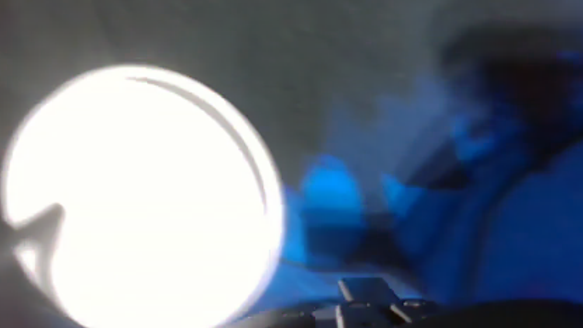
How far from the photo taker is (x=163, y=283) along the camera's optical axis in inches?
11.84

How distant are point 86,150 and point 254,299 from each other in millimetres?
110

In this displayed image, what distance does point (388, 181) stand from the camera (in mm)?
287

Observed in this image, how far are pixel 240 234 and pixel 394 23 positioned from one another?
4.49 inches

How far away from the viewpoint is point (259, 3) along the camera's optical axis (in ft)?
0.911

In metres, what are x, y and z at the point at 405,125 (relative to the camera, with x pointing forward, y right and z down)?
(0.277, 0.049, -0.017)

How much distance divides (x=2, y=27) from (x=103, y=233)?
4.67 inches

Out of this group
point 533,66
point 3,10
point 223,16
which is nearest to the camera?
point 533,66

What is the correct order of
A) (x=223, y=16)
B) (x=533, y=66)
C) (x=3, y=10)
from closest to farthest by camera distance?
(x=533, y=66) < (x=223, y=16) < (x=3, y=10)

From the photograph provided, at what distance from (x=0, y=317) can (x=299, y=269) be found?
0.190m

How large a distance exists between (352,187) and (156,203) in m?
0.091

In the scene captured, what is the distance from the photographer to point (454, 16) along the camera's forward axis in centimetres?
25.9

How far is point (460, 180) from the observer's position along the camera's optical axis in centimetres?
27.8

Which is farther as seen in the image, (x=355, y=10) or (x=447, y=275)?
(x=447, y=275)

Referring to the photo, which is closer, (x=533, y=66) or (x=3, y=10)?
(x=533, y=66)

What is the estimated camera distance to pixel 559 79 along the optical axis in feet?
0.840

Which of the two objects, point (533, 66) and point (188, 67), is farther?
point (188, 67)

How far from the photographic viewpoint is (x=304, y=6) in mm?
273

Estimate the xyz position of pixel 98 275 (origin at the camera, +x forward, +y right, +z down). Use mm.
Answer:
(309, -95, 55)

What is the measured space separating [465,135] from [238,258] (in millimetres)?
113

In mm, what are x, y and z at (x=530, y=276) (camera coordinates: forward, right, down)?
(283, 103, 49)

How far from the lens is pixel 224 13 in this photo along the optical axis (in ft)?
0.929

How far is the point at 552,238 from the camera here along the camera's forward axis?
0.276 meters
